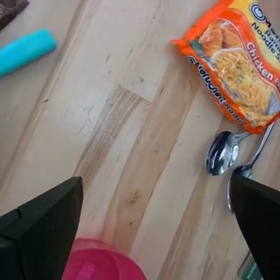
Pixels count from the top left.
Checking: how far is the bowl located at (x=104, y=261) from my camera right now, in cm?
24.4 cm.
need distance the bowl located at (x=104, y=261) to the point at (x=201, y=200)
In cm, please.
12.5 cm.
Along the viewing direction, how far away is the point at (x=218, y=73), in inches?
10.0 in.
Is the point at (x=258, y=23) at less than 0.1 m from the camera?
No.
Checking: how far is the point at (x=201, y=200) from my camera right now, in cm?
28.8 cm.
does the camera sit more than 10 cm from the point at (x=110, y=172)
Yes.
